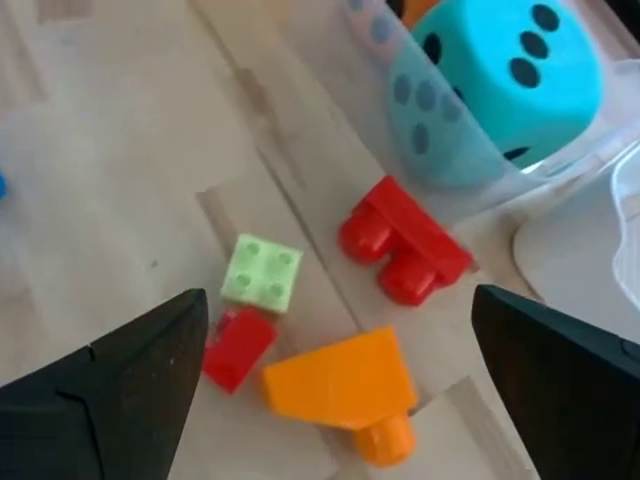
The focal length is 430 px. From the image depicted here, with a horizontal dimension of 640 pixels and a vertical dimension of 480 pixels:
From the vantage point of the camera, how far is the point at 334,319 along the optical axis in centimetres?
22.8

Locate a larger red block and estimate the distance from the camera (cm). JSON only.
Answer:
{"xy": [404, 243], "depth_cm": 22.3}

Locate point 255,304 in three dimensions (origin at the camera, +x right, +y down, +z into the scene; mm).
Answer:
(-30, 30, 199)

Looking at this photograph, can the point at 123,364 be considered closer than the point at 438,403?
Yes

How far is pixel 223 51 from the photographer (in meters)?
0.264

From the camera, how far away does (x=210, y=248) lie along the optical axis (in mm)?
222

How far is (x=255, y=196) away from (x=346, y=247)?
57mm

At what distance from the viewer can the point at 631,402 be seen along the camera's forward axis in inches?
2.48

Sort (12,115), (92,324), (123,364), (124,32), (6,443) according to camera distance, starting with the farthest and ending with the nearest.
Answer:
(124,32) → (12,115) → (92,324) → (123,364) → (6,443)

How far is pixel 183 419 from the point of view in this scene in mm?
90

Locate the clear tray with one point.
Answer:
[500, 174]

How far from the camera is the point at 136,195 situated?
221 mm

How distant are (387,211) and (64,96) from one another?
7.19 inches

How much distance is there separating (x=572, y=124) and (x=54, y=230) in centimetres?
25.5

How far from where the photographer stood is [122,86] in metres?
0.239

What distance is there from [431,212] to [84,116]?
0.203m

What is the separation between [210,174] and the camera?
0.773 ft

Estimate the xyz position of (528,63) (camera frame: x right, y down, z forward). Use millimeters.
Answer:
(98, -83, 203)

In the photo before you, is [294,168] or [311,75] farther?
[311,75]
